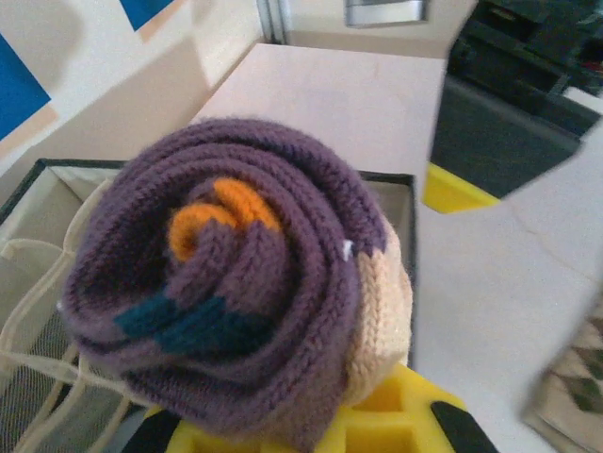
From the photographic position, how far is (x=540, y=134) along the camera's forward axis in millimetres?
140

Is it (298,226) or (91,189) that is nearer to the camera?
(298,226)

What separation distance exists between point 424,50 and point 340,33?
138 mm

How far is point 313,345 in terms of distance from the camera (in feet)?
0.171

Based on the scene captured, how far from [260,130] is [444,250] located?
0.307m

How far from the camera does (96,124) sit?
0.384m

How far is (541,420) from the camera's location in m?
0.247

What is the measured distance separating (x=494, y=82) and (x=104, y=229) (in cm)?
14.7

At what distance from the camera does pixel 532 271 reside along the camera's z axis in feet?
1.023

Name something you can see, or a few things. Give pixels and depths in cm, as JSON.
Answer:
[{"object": "dark purple sock", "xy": [236, 284], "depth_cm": 5.2}]

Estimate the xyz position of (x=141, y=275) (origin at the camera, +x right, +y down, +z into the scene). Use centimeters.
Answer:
(-2.8, 0.8, 6.4)

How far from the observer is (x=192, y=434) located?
2.21 inches

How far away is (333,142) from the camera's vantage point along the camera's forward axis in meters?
0.440

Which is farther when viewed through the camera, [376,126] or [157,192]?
[376,126]

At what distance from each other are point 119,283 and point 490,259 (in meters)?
0.328

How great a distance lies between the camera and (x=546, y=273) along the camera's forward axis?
0.309 metres

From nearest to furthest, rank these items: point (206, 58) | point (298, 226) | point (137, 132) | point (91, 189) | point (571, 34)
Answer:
point (298, 226)
point (571, 34)
point (91, 189)
point (137, 132)
point (206, 58)

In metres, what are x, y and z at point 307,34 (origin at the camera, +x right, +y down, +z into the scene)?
(0.010, -0.324, 0.624)
